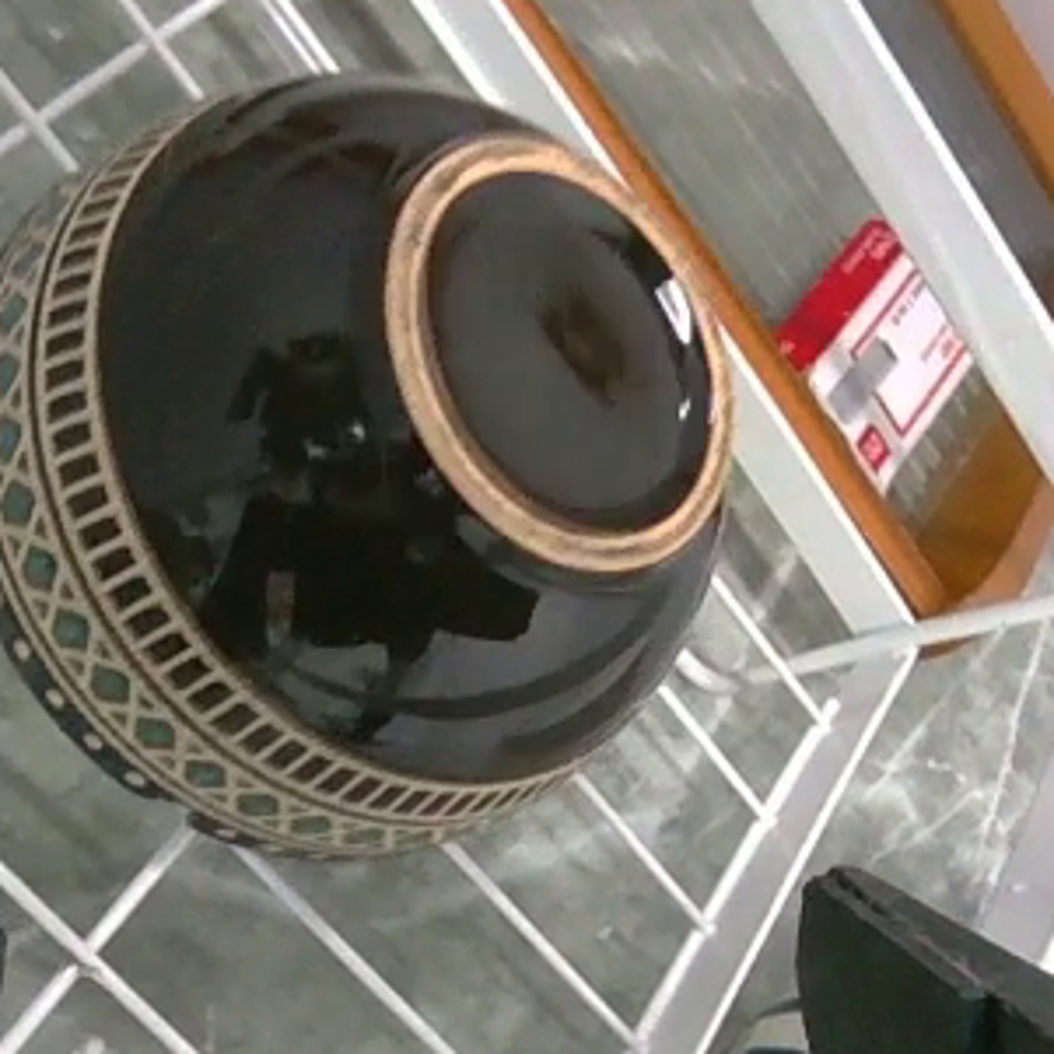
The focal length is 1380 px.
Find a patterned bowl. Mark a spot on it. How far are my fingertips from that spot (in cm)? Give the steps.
Where the fingertips would meet: at (421, 878), depth ≈ 14.9 cm
Patterned bowl: at (341, 390), depth ≈ 14.9 cm
Forward = object depth − fingertip depth = 14.9 − 14.9 = 0.0 cm
Right of the fingertips ≈ -0.9 cm
Down from the fingertips ≈ -5.3 cm
Distance = √(forward² + right² + down²) = √(0.0² + (-0.9)² + (-5.3)²) = 5.4 cm
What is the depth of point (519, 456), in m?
0.154
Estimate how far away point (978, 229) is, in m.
0.214
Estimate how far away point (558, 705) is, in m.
0.173
